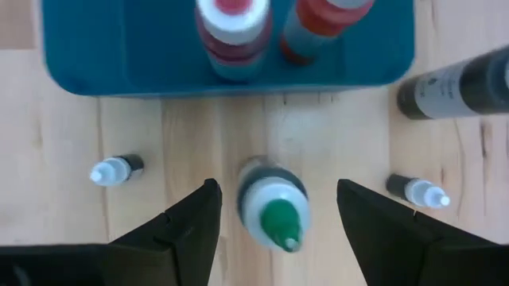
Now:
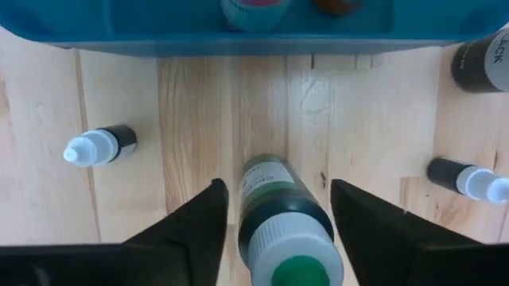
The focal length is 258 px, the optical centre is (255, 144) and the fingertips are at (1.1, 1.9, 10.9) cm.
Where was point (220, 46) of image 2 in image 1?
[210, 94]
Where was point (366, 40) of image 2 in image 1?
[321, 85]
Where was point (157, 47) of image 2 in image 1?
[162, 95]
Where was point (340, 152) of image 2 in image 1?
[311, 170]
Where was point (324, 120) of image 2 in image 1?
[296, 145]
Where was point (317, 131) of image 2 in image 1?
[291, 154]
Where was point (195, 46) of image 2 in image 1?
[190, 94]
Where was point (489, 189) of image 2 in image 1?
[425, 195]
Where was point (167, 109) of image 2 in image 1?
[169, 140]
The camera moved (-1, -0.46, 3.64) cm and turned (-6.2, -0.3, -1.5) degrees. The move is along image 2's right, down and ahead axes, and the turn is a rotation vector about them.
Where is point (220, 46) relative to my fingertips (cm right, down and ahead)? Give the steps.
Match in image 1: (210, 94)
Lens distortion: small
Corrected for the turn = (210, 94) rotated by (6.2, 0.3, 1.5) degrees = (212, 63)
Parallax in y = 63 − 46 = 17 px
Pixels from centre = 63 − 144 = -81 px
Depth = (focal length × move down − pixels from centre × move ahead) / parallax = (258 × (-0.46) − (-81) × 3.64) / 17 = (-118.68 − (-294.84)) / 17 = 176.16 / 17 = 10.4 cm
Right of the camera = (x − centre x) × depth / focal length = (220 − 255) × 10.4 / 258 = -1.4 cm
Down from the camera = (y − centre y) × depth / focal length = (46 − 144) × 10.4 / 258 = -4.0 cm
Offset = (right, down, depth) − fingertips = (-1.4, -4.0, 10.4) − (1.1, 1.9, 10.9) = (-2.5, -5.9, -0.5) cm
Between the fingers? no
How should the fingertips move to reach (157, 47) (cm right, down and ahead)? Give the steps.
Match in image 1: (162, 95)
Lens distortion: small
Corrected for the turn = (162, 95) rotated by (6.2, 0.3, 1.5) degrees = (163, 63)
Parallax in y = 63 − 47 = 16 px
Pixels from centre = 63 − 144 = -81 px
Depth = (focal length × move down − pixels from centre × move ahead) / parallax = (258 × (-0.46) − (-81) × 3.64) / 16 = (-118.68 − (-294.84)) / 16 = 176.16 / 16 = 11.0 cm
Right of the camera = (x − centre x) × depth / focal length = (157 − 255) × 11.0 / 258 = -4.2 cm
Down from the camera = (y − centre y) × depth / focal length = (47 − 144) × 11.0 / 258 = -4.1 cm
Offset = (right, down, depth) − fingertips = (-4.2, -4.1, 11.0) − (1.1, 1.9, 10.9) = (-5.3, -6.0, 0.1) cm
Between the fingers? no
